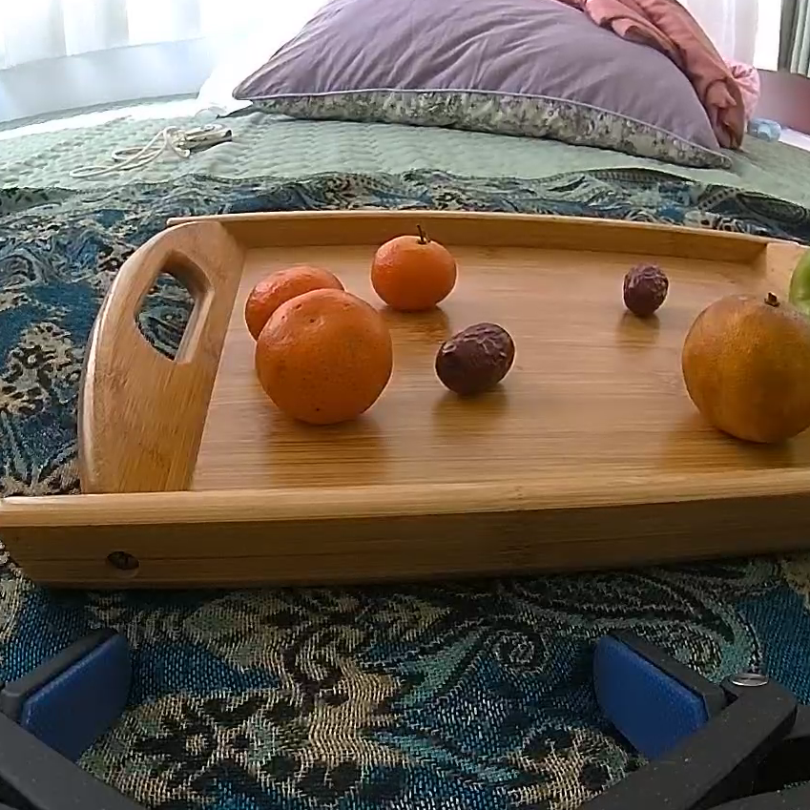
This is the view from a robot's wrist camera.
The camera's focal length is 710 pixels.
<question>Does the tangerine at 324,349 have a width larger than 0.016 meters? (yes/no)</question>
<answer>Yes.</answer>
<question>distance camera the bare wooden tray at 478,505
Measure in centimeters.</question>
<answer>15.4 centimeters.</answer>
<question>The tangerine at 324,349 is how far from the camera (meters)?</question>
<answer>0.196 meters.</answer>
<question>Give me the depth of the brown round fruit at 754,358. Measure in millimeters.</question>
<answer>187 millimeters.</answer>
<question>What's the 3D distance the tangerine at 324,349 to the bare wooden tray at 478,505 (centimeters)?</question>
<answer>6.9 centimeters.</answer>
